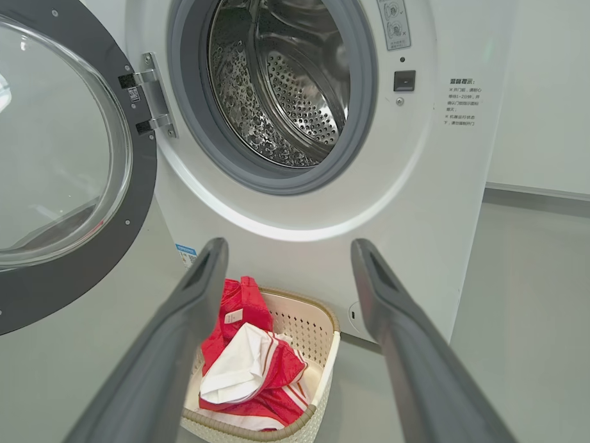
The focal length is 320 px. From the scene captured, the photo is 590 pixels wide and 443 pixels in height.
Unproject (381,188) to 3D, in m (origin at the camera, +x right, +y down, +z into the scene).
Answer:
(0.120, -0.046, 0.451)

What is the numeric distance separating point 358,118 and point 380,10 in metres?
0.116

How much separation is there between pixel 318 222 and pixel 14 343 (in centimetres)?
85.0

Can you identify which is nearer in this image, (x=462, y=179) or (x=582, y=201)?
(x=462, y=179)

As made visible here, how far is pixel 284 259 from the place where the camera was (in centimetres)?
58.5

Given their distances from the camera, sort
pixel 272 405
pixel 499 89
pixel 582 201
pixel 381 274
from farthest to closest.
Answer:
pixel 582 201 > pixel 272 405 > pixel 499 89 > pixel 381 274

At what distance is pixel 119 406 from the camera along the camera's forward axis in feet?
0.188

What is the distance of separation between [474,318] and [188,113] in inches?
27.50

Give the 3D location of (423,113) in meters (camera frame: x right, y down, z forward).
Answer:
(0.148, -0.125, 0.379)

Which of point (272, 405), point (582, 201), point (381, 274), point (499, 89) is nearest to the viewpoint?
point (381, 274)

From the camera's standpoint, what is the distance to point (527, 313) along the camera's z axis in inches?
26.08

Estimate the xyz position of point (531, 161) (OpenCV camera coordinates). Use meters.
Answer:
(0.670, -0.169, 0.926)

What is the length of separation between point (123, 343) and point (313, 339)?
1.529 feet

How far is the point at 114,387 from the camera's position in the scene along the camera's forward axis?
0.199 feet

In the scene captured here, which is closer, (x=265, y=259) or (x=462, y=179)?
(x=462, y=179)

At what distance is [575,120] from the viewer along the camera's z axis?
2.724 feet

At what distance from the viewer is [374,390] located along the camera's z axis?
1.814 ft

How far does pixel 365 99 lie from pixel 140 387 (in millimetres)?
408

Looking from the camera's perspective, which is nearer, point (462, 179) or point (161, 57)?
point (462, 179)

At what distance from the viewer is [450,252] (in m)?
0.433

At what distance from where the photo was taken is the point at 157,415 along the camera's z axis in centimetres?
6.0

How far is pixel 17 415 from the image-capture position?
1.839 ft

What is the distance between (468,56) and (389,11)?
0.098m
